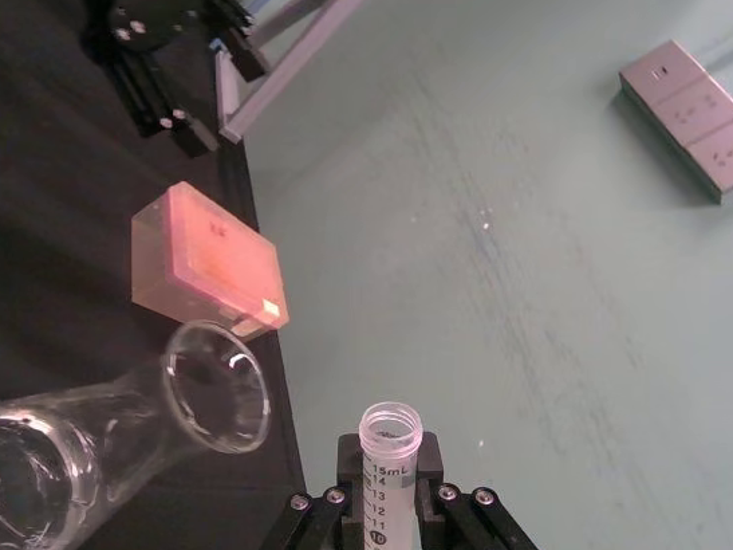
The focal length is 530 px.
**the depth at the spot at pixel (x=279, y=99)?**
48.2 inches

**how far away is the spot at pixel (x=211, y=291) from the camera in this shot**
14.9 inches

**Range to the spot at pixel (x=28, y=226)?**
12.6 inches

